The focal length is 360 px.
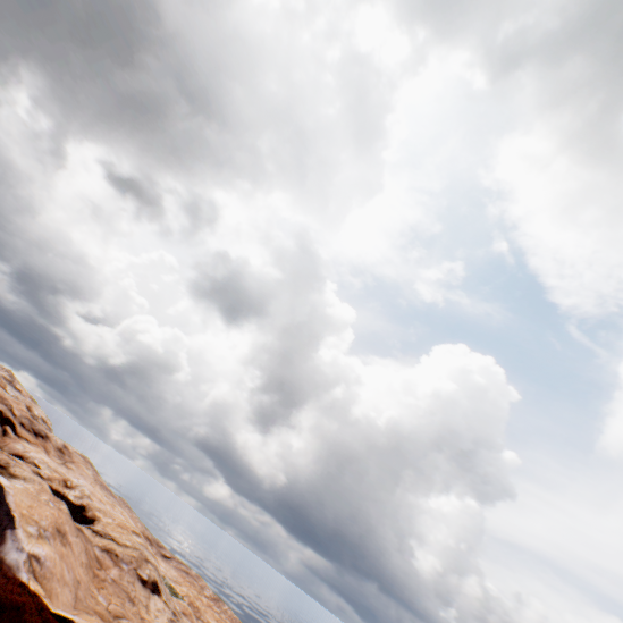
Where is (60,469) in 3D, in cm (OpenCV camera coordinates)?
(-2945, 1833, 4474)

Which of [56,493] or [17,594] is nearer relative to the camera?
[17,594]

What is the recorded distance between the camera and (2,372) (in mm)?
56572

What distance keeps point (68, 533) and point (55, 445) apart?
89.6ft

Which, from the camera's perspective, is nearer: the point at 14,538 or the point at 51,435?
the point at 14,538

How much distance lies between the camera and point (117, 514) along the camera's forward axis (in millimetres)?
46801

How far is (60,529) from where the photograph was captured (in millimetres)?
26177

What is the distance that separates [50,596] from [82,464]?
34.6 meters

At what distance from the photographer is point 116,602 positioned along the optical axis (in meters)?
28.1

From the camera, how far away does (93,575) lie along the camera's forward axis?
92.6ft

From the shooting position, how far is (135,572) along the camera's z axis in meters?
31.9

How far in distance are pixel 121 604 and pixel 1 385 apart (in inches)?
1657

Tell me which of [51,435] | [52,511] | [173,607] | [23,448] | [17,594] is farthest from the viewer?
[51,435]

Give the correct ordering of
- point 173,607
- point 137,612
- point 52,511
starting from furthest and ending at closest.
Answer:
point 173,607 → point 137,612 → point 52,511

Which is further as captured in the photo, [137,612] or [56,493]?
[56,493]

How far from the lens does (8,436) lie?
42.0 meters

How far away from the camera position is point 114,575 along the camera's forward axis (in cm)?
2981

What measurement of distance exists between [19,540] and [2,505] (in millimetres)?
2599

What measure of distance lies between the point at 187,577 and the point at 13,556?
39.4 meters

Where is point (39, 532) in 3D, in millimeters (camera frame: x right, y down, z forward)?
(-16777, 13535, 23721)

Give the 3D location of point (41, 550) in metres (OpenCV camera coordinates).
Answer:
(-16.01, 14.11, 22.89)

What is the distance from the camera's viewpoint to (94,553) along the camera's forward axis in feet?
96.8

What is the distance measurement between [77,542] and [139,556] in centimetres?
797
